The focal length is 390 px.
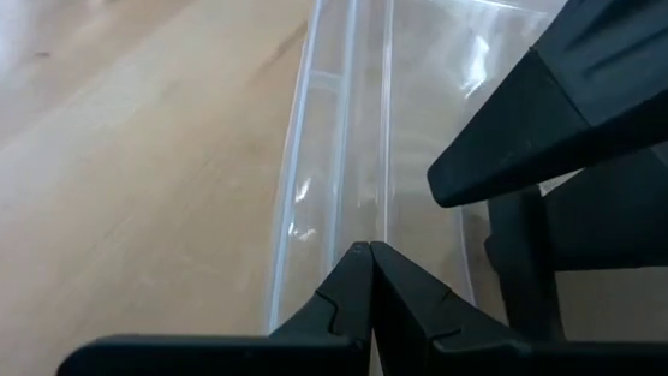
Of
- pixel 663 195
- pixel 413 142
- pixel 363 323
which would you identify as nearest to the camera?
pixel 363 323

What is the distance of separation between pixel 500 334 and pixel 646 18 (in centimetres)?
5.5

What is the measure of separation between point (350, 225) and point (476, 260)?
0.04 meters

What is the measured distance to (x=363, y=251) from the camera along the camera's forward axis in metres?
0.10

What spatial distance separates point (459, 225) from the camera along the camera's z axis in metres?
0.14

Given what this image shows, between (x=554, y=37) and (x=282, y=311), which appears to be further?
(x=282, y=311)

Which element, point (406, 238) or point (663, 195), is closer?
point (663, 195)

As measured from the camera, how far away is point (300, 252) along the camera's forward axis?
4.98 inches

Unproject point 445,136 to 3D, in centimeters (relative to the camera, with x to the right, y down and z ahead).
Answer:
(4.4, -2.1, 15.6)

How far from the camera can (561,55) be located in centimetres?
7.3

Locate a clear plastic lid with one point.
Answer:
[339,154]

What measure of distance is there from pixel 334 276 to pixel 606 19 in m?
0.07

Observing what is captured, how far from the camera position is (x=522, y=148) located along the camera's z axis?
8.1 cm

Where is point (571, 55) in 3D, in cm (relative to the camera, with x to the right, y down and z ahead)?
(4.3, -2.4, 7.1)

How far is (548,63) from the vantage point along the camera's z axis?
0.08 metres

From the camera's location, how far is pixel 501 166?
8.7 centimetres

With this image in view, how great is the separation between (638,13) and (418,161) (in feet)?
0.29

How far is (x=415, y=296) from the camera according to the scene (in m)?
0.07
